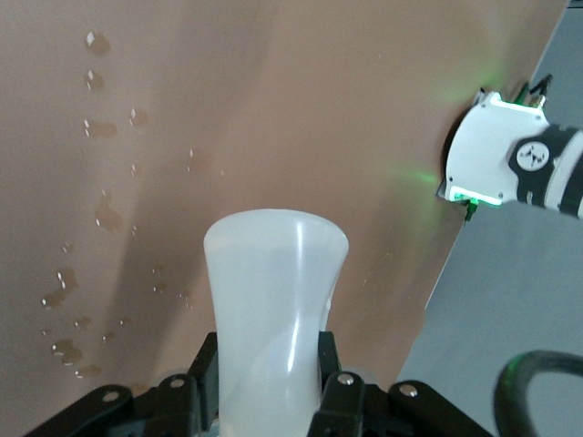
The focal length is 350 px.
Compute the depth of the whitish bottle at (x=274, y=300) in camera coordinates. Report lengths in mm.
133

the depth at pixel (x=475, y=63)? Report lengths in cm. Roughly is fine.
52

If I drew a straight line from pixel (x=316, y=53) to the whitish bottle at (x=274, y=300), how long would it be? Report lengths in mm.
262

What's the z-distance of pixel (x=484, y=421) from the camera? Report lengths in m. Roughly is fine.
1.22

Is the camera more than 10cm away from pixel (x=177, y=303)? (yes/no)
Yes.

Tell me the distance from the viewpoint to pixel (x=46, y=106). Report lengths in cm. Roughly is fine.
20

